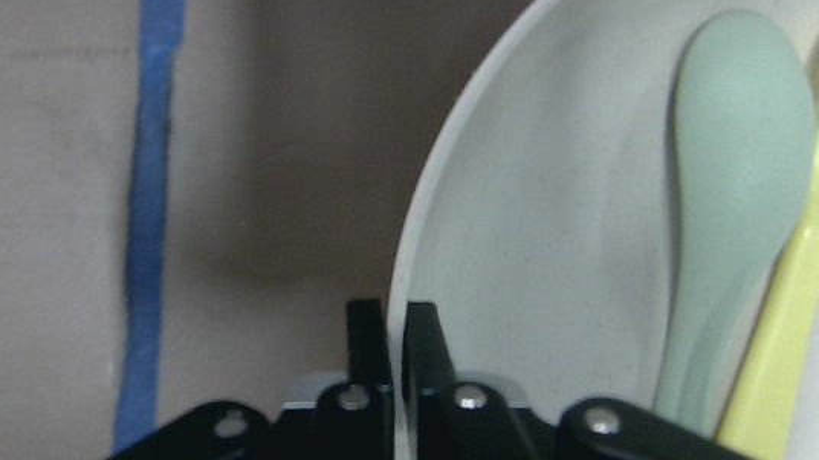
1. Measure the width of the spoon located at <743, 113> from the image.
Something like 1 inch.
2. Next: overall length of the spoon located at <743, 113>.
I'd guess 4 inches.
3. how far away is the spoon located at <743, 113> from the camera in this shot
I'd say 7 inches.
